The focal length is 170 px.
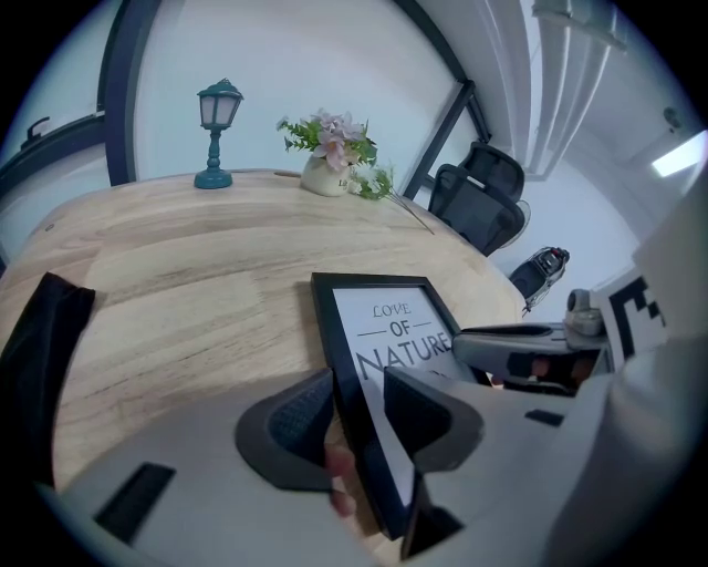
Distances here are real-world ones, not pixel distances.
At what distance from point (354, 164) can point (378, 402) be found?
16.93 inches

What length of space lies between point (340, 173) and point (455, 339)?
376mm

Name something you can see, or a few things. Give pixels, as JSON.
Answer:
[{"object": "ceiling light", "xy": [679, 155]}]

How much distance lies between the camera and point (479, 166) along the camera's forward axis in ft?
1.753

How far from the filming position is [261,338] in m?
0.105

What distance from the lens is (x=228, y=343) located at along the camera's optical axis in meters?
0.092

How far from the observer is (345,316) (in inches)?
5.30

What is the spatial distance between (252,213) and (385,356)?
9.79 inches

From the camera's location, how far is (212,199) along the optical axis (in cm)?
19.2

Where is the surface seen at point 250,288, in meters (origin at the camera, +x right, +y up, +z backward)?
(-0.092, -0.003, -0.128)

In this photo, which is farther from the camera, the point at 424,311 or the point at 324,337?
the point at 424,311

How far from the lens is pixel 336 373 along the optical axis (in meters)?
0.107

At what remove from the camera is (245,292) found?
0.123 metres

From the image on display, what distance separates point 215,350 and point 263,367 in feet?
0.116

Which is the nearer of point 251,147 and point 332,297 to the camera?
point 332,297

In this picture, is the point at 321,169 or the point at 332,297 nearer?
the point at 332,297

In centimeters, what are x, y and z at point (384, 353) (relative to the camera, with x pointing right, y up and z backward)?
(2.1, -5.5, -12.6)

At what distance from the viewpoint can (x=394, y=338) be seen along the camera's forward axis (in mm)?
136
